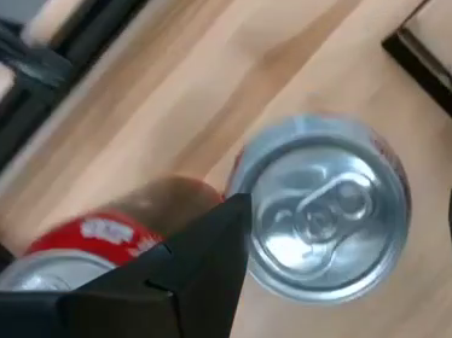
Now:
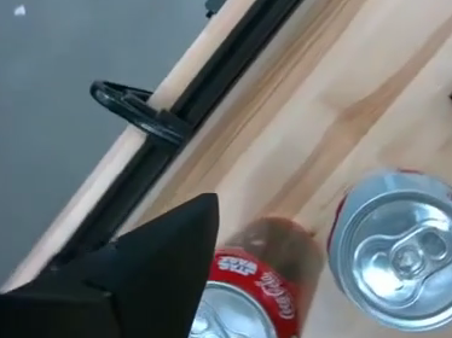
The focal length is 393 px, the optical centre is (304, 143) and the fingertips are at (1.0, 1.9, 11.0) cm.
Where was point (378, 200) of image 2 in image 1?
[285, 146]
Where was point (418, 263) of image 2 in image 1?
[331, 224]
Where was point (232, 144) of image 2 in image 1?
[131, 90]
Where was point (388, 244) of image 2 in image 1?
[296, 201]
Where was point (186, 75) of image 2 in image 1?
[67, 4]
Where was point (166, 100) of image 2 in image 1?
[41, 33]
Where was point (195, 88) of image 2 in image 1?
[79, 20]
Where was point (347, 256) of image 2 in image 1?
[244, 216]
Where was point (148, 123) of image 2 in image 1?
[18, 61]
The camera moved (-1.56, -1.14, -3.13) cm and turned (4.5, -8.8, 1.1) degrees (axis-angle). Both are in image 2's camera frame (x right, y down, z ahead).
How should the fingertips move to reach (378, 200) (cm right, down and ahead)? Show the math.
Match in image 1: (285, 146)
Lens distortion: small
With the camera's turn undone = (285, 146) rotated by (-4.5, 8.8, -1.1) degrees = (346, 177)
Parallax in x = 346 - 378 = -32 px
Pixels from centre = 346 - 304 = 42 px
Depth = (focal length * move right - pixels from centre * move ahead) / parallax = (393 * (-1.56) - 42 * (-3.13)) / (-32) = (-613.08 - (-131.46)) / (-32) = -481.62 / (-32) = 15.1 cm
Right of the camera = (x - centre x) * depth / focal length = (378 - 304) * 15.1 / 393 = 2.8 cm
Down from the camera = (y - centre y) * depth / focal length = (200 - 143) * 15.1 / 393 = 2.2 cm
From the fingertips = (right, down, depth) - fingertips = (2.8, 2.2, 15.1) - (1.0, 1.9, 11.0) = (1.8, 0.3, 4.1) cm
Would closing now pinch that exact spot? no
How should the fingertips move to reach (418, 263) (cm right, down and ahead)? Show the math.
Match in image 1: (331, 224)
Lens distortion: small
With the camera's turn undone = (331, 224) rotated by (-4.5, 8.8, -1.1) degrees = (396, 258)
Parallax in x = 396 - 418 = -22 px
Pixels from centre = 396 - 304 = 92 px
Depth = (focal length * move right - pixels from centre * move ahead) / parallax = (393 * (-1.56) - 92 * (-3.13)) / (-22) = (-613.08 - (-287.96)) / (-22) = -325.12 / (-22) = 14.8 cm
Right of the camera = (x - centre x) * depth / focal length = (418 - 304) * 14.8 / 393 = 4.3 cm
Down from the camera = (y - centre y) * depth / focal length = (263 - 143) * 14.8 / 393 = 4.5 cm
From the fingertips = (right, down, depth) - fingertips = (4.3, 4.5, 14.8) - (1.0, 1.9, 11.0) = (3.3, 2.6, 3.8) cm
Would closing now pinch that exact spot? no
